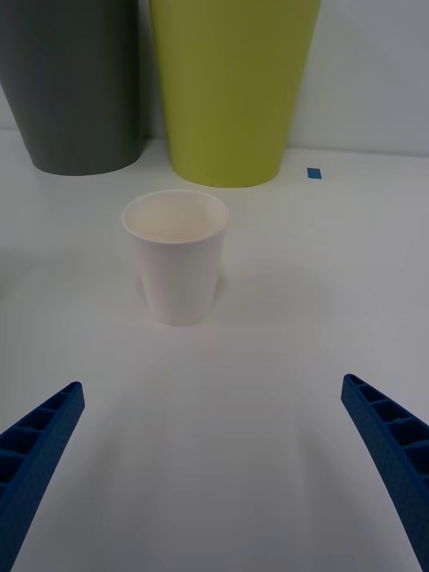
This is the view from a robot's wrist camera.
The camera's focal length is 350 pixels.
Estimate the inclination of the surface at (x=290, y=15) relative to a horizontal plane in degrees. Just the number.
81
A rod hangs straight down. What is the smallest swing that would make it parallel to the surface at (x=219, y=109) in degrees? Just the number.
7
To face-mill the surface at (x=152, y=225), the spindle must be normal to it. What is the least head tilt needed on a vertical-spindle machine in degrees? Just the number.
74
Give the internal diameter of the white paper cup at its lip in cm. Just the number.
6.2
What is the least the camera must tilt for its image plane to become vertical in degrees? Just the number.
40
